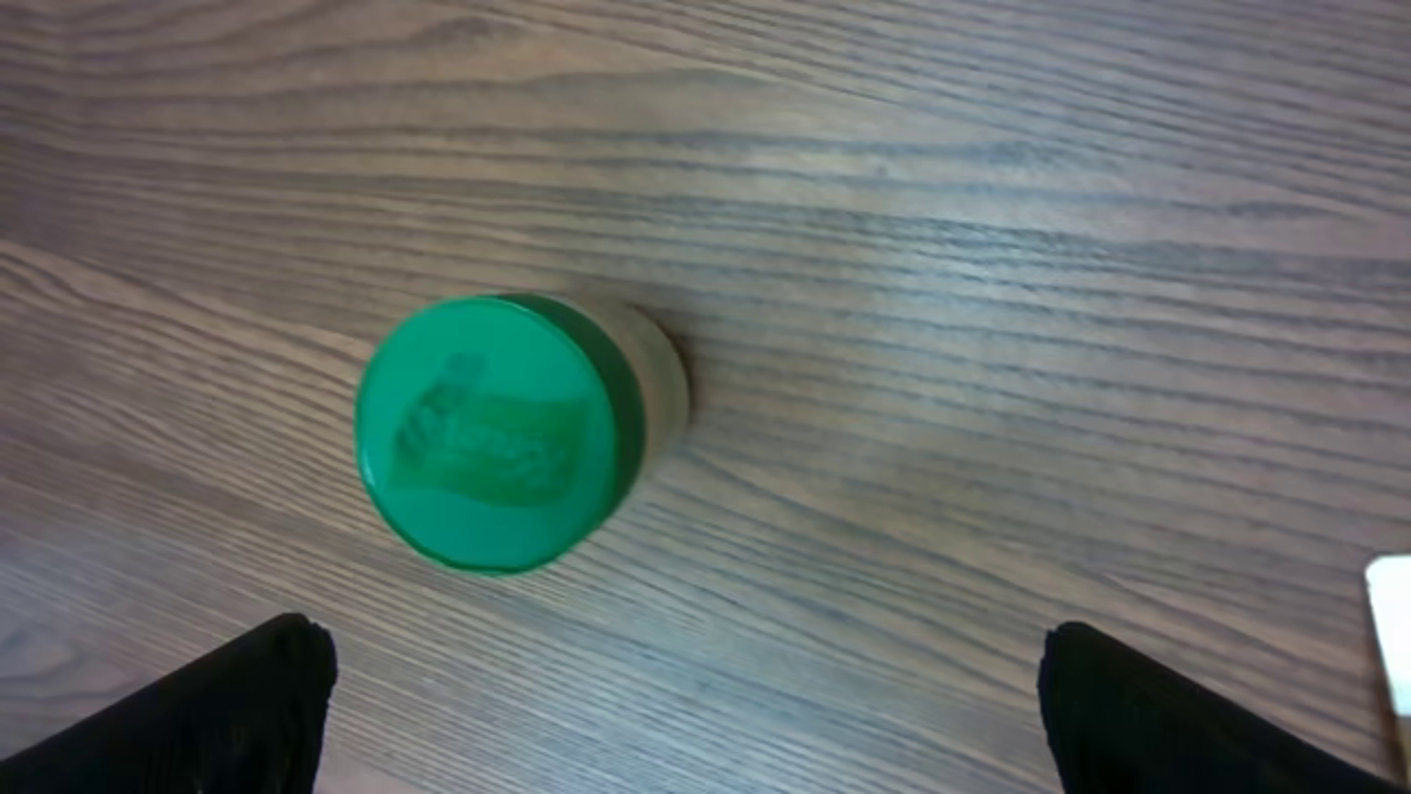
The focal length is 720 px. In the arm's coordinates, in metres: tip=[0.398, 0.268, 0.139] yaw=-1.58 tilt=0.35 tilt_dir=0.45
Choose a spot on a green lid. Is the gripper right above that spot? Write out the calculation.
Green lid: pixel (501, 420)
Where the gripper would land: (770, 451)
Offset right in the picture ≈ -0.055 m
Offset up in the picture ≈ 0.020 m
Picture right, in the arm's axes = (cos(yaw), sin(yaw)) = (cos(-1.58), sin(-1.58)) = (-0.009, -1.000)
Picture up, in the arm's axes = (-sin(yaw), cos(yaw)) = (1.000, -0.009)
Move = offset right * picture right + offset up * picture up = -0.055 * (-0.009, -1.000) + 0.020 * (1.000, -0.009) = (0.020, 0.055) m
Target = tip + move = (0.398, 0.268) + (0.020, 0.055) = (0.418, 0.323) m
Length of the move = sqrt(0.020^2 + 0.055^2) = 0.059 m
Lined up (within 0.02 m)? 0.059 >= 0.02, so no
